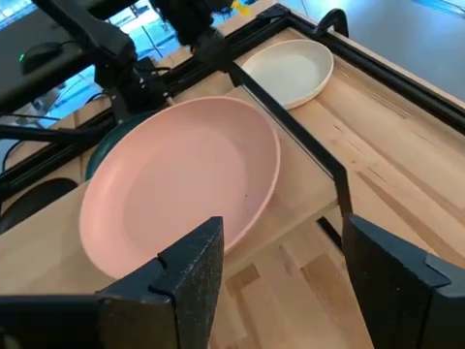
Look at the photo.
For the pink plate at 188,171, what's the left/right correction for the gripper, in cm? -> Left 7.8 cm
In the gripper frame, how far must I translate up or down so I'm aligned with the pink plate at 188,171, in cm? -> Down 5.3 cm
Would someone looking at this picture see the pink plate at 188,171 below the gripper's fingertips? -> No
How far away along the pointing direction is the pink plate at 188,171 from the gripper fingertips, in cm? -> Roughly 20.3 cm
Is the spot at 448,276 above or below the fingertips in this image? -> Below
